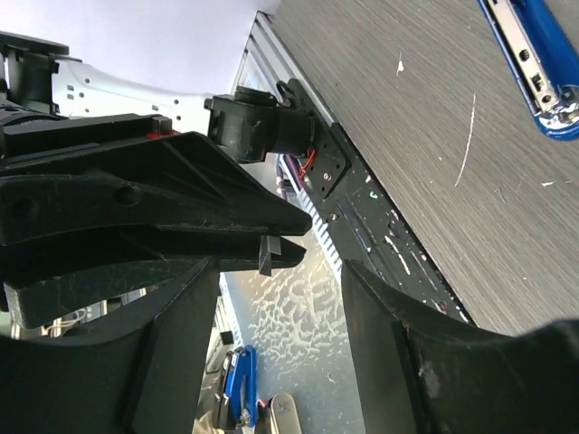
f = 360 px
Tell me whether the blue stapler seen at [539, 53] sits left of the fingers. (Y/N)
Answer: N
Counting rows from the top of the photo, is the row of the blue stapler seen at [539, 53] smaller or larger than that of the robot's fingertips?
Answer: smaller
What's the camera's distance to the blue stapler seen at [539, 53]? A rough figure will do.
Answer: about 9 inches
